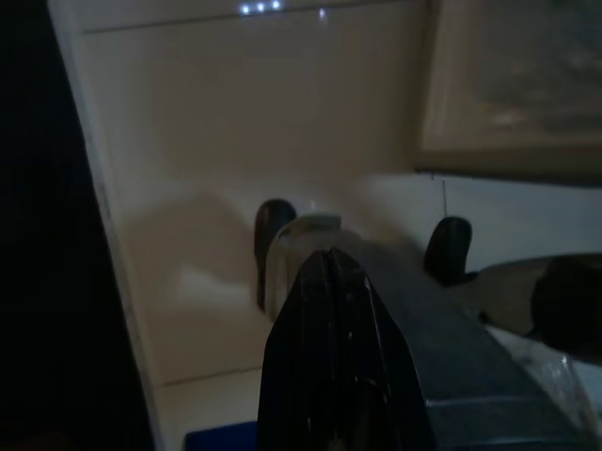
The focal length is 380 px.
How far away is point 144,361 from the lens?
64.7 centimetres

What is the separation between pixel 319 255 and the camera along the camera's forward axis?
106mm

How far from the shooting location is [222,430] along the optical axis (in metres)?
0.692

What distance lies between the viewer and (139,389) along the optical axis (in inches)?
25.64

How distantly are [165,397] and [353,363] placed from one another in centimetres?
70.1

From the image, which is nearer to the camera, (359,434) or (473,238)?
(359,434)

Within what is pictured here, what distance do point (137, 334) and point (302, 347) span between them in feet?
2.142

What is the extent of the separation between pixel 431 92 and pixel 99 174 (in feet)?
1.739

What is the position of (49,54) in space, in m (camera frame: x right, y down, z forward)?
(-0.380, -0.251, 0.569)

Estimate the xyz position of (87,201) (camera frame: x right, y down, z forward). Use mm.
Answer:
(-339, -34, 597)

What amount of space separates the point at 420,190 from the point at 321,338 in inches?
25.55

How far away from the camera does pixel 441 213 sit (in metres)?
0.695

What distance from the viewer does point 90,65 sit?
581 millimetres

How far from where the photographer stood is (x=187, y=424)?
0.676 meters

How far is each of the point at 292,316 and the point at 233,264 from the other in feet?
1.909

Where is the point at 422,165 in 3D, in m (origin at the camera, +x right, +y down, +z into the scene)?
(0.194, -0.096, 0.636)

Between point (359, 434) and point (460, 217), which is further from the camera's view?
point (460, 217)

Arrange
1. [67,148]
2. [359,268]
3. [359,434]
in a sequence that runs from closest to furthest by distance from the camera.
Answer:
1. [359,434]
2. [359,268]
3. [67,148]

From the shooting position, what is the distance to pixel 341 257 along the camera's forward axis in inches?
3.96

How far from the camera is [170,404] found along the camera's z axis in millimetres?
665

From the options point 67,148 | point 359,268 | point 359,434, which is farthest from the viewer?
point 67,148

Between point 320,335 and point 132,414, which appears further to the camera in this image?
point 132,414

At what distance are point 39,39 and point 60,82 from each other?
2.63 inches
